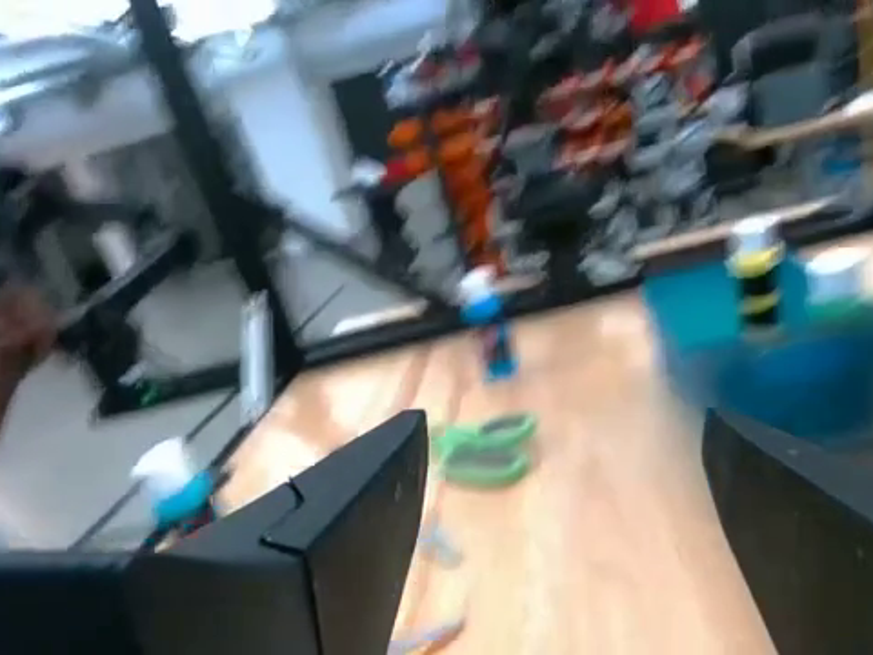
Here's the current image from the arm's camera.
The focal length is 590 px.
Quick one: is the blue bottle at (481, 312) right or left of the gripper in the frame?

Left.

In the wrist camera image, does the cap at (837, 266) need to be moved right or left to be at the blue bottle at (481, 312)?

Left.

The blue bottle at (481, 312) is the goal; which way does the cap at (837, 266) move relative to the camera: farther or closer?

Farther.

